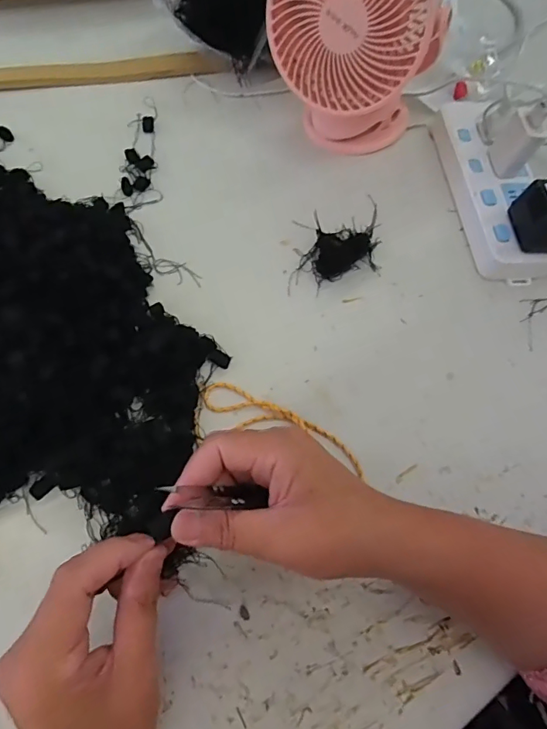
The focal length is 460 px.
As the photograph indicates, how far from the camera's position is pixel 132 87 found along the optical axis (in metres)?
0.495

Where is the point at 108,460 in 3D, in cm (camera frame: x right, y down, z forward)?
(-11.3, 6.5, 31.2)

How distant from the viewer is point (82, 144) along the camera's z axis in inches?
18.69

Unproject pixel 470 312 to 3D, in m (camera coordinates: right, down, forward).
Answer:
(0.175, -0.046, 0.421)

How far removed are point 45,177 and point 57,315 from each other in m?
0.199

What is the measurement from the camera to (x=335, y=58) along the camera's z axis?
1.311 feet

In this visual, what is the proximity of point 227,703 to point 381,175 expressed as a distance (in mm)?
477

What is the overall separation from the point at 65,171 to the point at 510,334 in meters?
0.449

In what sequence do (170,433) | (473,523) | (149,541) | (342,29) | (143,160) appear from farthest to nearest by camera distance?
(143,160), (342,29), (170,433), (473,523), (149,541)

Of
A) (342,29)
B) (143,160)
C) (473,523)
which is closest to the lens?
(473,523)

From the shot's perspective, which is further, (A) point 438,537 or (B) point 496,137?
(B) point 496,137

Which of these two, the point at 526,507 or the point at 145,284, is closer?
the point at 526,507

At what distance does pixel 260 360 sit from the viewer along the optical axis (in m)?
0.391

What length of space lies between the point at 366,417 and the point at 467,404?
0.085m

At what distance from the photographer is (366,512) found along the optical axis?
24.2 cm

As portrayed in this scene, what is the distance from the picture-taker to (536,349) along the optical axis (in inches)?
16.33

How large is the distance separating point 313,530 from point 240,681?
0.440 ft

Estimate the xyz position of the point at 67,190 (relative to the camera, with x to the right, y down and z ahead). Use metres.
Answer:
(-0.199, -0.168, 0.436)

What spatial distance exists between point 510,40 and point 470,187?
0.309 meters

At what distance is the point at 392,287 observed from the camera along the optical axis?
426 millimetres

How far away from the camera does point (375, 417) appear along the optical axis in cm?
37.7

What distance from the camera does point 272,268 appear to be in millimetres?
427

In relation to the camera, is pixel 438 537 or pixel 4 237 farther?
pixel 4 237
